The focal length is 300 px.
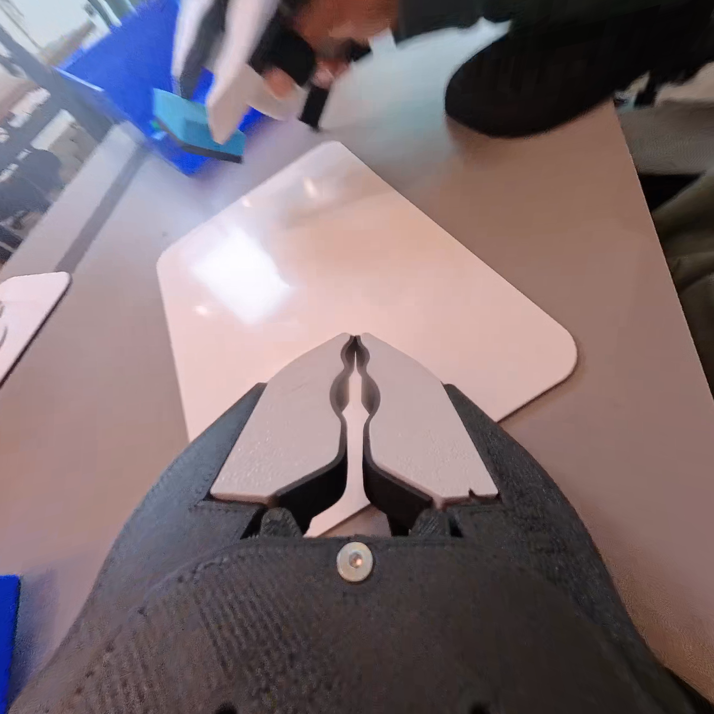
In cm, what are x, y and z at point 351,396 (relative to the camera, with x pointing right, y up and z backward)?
(-0.3, -2.4, -18.3)

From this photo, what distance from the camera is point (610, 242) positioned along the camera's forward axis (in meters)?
0.18

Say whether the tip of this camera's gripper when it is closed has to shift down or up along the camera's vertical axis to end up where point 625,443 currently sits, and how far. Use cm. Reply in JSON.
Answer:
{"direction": "down", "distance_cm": 4.7}

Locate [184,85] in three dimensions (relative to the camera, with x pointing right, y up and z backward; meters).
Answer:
(-0.132, 0.208, -0.229)

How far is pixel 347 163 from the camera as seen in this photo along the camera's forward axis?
29.1 centimetres

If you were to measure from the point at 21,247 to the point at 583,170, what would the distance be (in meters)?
0.72

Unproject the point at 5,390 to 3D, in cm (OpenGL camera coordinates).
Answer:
(-35.6, -3.4, -30.3)

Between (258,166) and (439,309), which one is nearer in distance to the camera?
(439,309)

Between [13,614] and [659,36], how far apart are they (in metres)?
0.58

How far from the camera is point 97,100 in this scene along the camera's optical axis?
0.38m

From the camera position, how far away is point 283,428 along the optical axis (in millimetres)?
80

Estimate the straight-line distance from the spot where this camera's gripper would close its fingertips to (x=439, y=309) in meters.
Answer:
0.07

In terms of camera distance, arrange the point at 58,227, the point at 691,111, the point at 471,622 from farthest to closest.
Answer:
the point at 58,227
the point at 691,111
the point at 471,622

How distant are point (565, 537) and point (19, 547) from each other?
333mm

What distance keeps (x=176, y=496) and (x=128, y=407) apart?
0.23 meters

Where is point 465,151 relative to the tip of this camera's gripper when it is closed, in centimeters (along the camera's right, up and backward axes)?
(9.0, 16.1, -10.4)

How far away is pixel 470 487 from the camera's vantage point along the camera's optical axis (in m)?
0.07

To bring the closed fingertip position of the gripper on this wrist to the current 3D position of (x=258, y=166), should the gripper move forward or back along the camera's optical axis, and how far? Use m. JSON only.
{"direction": "forward", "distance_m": 0.199}

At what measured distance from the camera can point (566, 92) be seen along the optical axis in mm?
214

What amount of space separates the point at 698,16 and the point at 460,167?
0.19 metres

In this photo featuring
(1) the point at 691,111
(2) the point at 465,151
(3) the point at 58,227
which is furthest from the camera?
(3) the point at 58,227

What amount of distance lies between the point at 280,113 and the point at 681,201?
0.29 metres

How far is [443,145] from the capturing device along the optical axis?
259 mm

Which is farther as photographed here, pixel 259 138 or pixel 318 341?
pixel 259 138

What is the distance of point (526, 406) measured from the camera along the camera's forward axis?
0.15m

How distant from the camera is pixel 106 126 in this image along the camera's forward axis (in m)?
0.87

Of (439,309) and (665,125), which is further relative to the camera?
(665,125)
